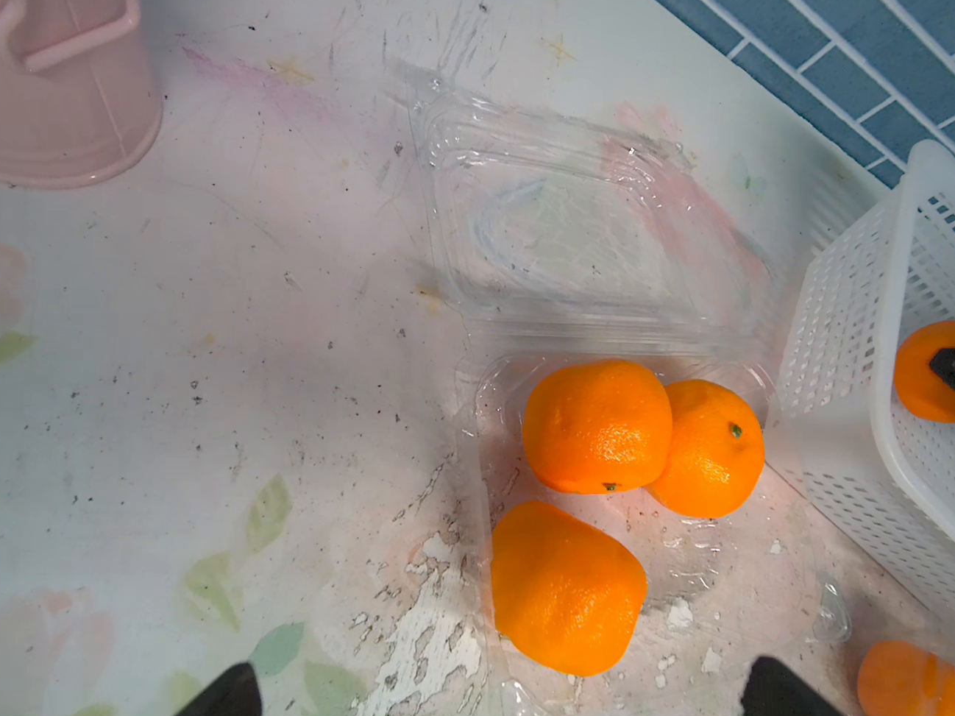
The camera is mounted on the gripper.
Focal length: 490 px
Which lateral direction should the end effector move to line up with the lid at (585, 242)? right
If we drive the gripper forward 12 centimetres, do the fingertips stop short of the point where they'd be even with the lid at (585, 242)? yes
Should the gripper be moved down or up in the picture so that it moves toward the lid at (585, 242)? up
